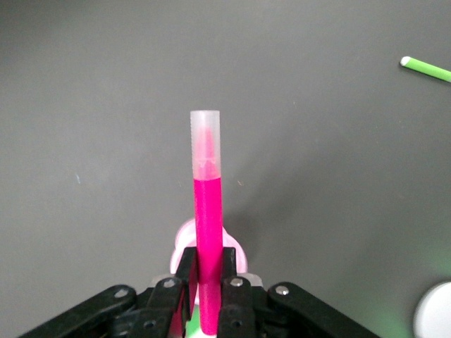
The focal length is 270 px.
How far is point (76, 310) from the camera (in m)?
0.100
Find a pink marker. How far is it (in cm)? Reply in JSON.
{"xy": [206, 144], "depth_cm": 14.4}
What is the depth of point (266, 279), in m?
0.441
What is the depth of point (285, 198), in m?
0.442
